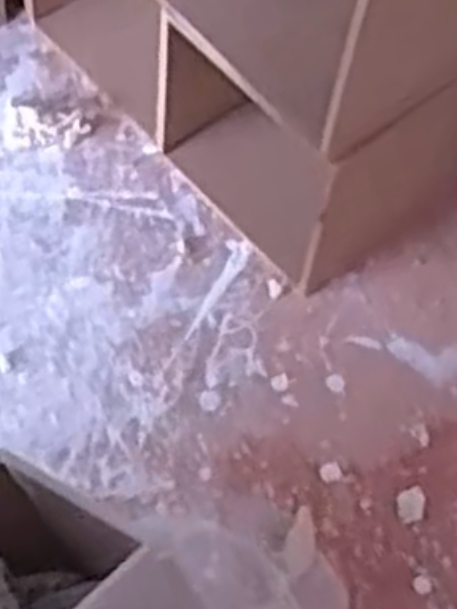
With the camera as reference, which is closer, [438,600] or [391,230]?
[438,600]

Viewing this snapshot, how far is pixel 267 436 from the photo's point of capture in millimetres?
535

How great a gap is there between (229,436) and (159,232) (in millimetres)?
113

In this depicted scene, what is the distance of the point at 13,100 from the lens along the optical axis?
0.61 meters

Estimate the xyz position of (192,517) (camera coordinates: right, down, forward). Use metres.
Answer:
(-0.016, 0.092, 0.515)

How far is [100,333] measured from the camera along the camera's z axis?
55.3 cm

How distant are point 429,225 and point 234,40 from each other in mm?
141

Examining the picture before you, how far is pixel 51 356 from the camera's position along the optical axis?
21.45 inches

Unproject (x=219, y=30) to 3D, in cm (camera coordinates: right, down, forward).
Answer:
(-0.4, -12.1, 51.5)

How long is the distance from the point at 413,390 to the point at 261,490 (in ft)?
0.28

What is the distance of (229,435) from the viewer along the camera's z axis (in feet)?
1.75

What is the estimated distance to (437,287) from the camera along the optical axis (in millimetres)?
575

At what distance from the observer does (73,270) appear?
56.7 centimetres

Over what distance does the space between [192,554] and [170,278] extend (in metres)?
0.14

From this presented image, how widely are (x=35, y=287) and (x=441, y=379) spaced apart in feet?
0.64

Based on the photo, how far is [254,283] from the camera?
57.3cm

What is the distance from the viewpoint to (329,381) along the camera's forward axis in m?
0.55

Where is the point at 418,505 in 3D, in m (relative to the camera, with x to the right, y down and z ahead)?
(0.082, 0.087, 0.520)

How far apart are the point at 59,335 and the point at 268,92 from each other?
149 mm
